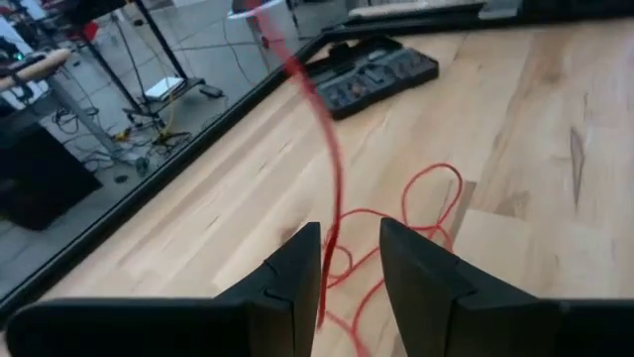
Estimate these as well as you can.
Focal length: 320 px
The end-effector-frame vertical offset from the gripper line to the flat black case at (371, 73) comes out to 4.4 centimeters up.
Looking down the gripper's axis, the fingertips are behind the flat black case at (371, 73) by 37.1 centimeters.
Seen from the wrist camera, the flat black case at (371, 73) is offset from the fingertips by 6.1 centimeters right.
